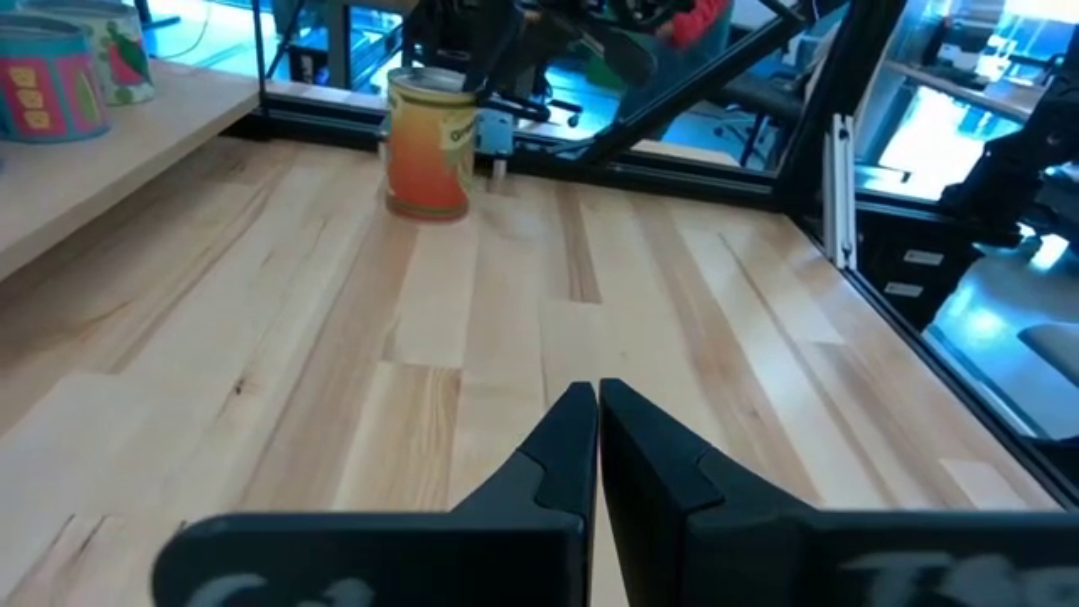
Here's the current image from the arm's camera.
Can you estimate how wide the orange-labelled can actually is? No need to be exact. 62 millimetres
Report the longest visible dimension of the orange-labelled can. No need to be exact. 112 millimetres
